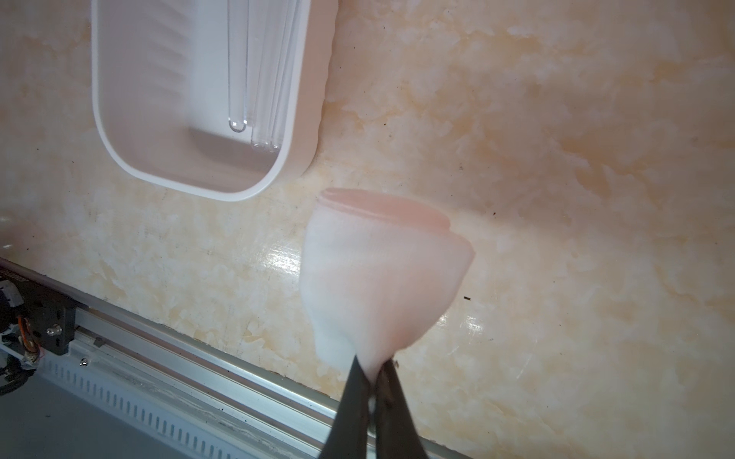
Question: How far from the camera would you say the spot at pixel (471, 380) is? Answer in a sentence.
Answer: In camera coordinates, the spot at pixel (471, 380) has a depth of 21.7 cm.

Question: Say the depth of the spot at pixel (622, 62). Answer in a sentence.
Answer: The distance from the camera to the spot at pixel (622, 62) comes out to 17.0 cm.

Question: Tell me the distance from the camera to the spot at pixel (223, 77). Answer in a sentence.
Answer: The z-distance from the camera to the spot at pixel (223, 77) is 23.2 cm.

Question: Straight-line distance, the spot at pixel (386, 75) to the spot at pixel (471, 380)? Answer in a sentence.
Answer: Taking depth into account, the spot at pixel (386, 75) and the spot at pixel (471, 380) are 24.5 cm apart.

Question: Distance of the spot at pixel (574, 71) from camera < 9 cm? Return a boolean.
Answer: False

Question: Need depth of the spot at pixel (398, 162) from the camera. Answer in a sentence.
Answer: The scene depth at the spot at pixel (398, 162) is 20.9 cm.

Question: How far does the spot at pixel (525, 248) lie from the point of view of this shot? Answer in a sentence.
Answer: The range from the camera to the spot at pixel (525, 248) is 19.6 cm.

